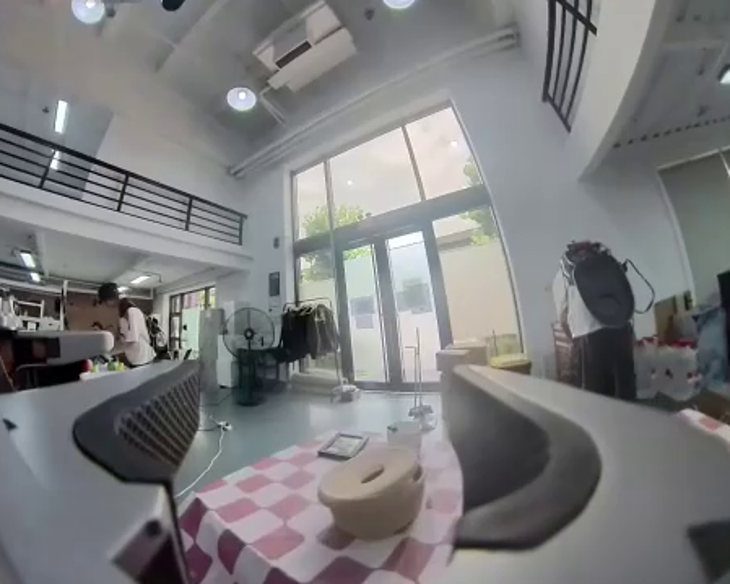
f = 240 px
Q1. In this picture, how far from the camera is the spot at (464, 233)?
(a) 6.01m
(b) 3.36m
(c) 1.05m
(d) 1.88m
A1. b

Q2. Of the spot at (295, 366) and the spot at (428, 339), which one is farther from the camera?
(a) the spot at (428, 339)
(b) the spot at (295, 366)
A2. b

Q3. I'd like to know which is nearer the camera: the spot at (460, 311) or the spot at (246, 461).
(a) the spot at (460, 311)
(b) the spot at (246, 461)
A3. b

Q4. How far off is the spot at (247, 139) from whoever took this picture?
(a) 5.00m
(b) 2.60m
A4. a

